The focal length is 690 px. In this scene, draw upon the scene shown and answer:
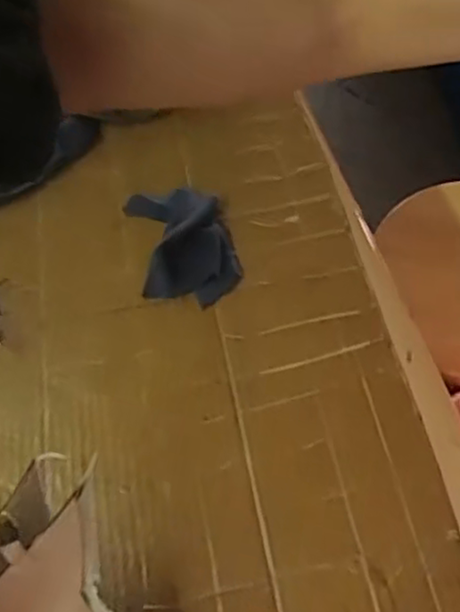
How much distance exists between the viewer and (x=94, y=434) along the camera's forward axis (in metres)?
0.562

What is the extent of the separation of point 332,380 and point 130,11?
0.355 m

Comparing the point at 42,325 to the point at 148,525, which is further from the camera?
the point at 42,325

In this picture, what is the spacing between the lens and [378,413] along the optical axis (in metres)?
0.542

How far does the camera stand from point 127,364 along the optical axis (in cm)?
58.7

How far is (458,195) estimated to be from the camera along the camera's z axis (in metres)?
0.857

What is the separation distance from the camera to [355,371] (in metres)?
0.559

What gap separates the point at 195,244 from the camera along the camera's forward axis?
0.605 m

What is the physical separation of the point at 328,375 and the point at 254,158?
0.251m

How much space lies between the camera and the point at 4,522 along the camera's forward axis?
385mm

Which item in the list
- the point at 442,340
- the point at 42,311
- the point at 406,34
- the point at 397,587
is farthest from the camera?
the point at 442,340

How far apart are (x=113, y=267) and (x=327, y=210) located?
205mm

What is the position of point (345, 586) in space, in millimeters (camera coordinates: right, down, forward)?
(78, 185, 484)

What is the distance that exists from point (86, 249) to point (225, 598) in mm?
311

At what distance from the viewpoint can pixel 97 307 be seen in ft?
2.001

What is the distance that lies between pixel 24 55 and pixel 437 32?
0.174m

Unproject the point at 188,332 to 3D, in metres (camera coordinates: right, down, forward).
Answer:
(-0.035, 0.021, 0.595)

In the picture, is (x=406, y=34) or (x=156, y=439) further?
(x=156, y=439)

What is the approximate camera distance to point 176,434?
555mm

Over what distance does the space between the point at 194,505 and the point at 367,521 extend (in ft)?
0.408

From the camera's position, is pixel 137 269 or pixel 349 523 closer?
pixel 349 523

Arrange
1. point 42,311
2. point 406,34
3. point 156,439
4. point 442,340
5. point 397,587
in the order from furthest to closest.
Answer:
1. point 442,340
2. point 42,311
3. point 156,439
4. point 397,587
5. point 406,34

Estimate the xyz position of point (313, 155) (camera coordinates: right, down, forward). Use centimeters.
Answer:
(8.5, -15.4, 68.6)
